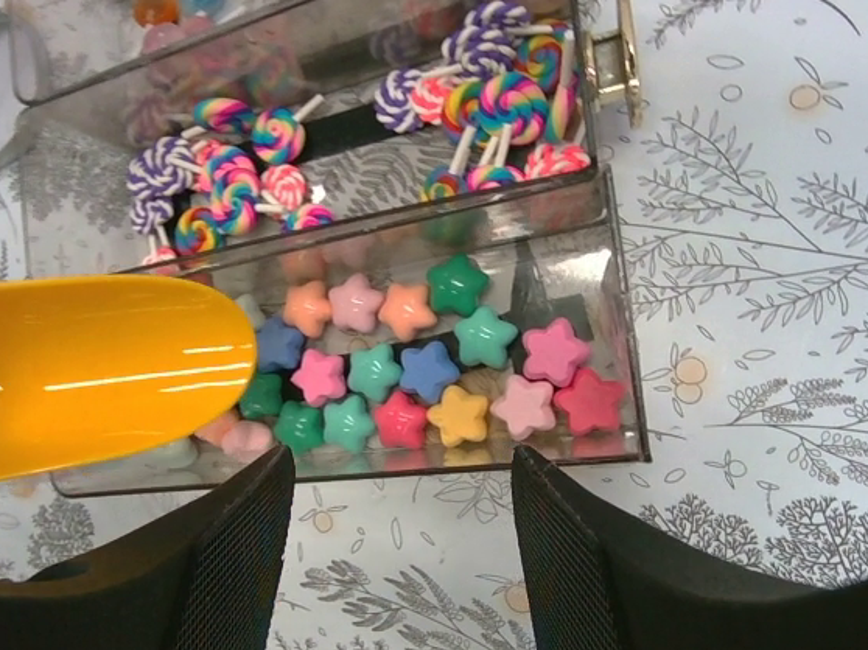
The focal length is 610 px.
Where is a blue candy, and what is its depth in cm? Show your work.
Location: (431, 372)
Opposite edges: (407, 391), (445, 347)
Span in the image = sqrt((445 - 407)^2 + (391 - 347)^2) = 58 px
Real span: about 2.2 cm
Distance = focal length * real span / span in the image = 610 * 2.2 / 58 = 23.1 cm
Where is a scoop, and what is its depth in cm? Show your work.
Location: (72, 372)
Opposite edges: (70, 279), (85, 461)
Span in the image = sqrt((85 - 70)^2 + (461 - 279)^2) = 183 px
Real span: about 5.7 cm
Distance = focal length * real span / span in the image = 610 * 5.7 / 183 = 19.0 cm
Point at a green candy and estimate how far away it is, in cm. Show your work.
Location: (459, 283)
Opposite edges: (427, 281), (486, 287)
Span in the image = sqrt((486 - 427)^2 + (287 - 281)^2) = 59 px
Real span: about 2.3 cm
Distance = focal length * real span / span in the image = 610 * 2.3 / 59 = 23.8 cm
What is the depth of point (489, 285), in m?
0.24
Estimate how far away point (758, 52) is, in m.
0.21
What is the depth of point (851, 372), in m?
0.20
